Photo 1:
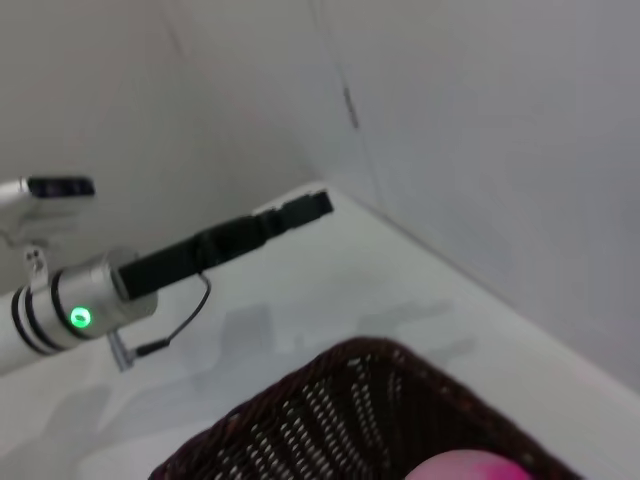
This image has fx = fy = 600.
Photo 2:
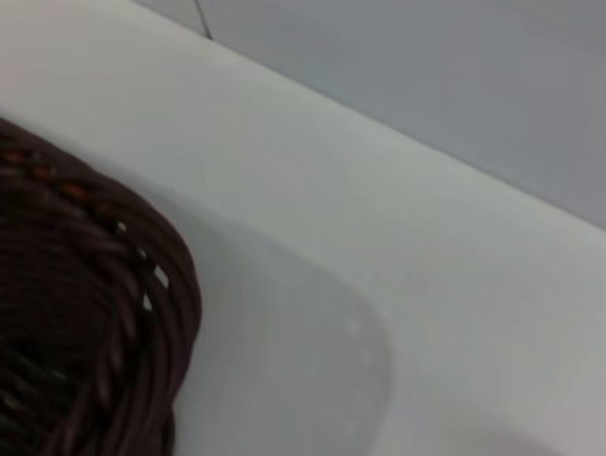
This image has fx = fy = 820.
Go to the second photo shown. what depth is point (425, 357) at About 27.5 cm from the camera.
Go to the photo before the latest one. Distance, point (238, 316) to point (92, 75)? Best guess: 51.1 cm.
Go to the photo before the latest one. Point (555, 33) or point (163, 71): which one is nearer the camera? Point (555, 33) is nearer.
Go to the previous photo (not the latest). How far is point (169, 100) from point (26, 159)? Approximately 24.1 cm.
